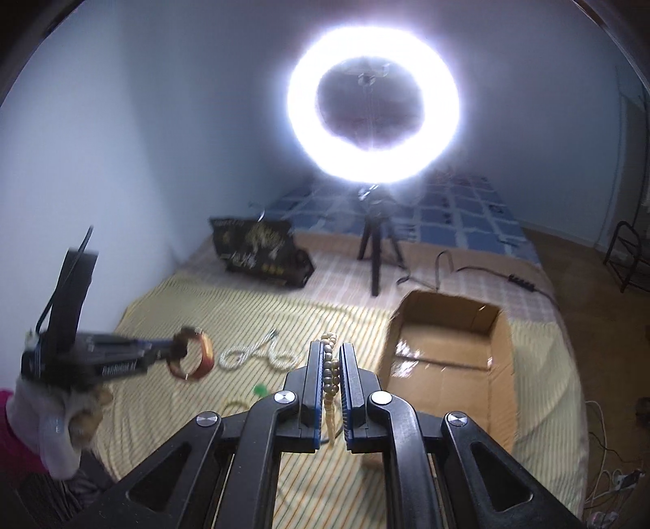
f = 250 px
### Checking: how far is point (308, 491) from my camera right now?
21.7 cm.

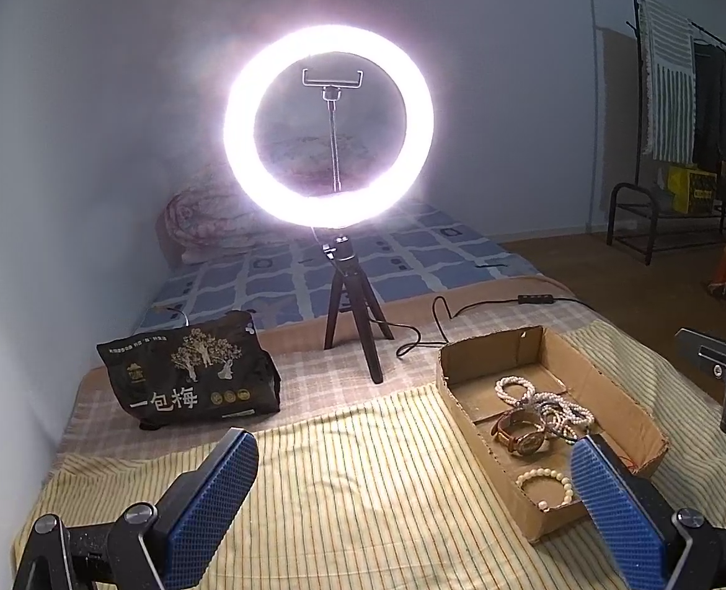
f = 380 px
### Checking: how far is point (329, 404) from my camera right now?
49.3 cm.

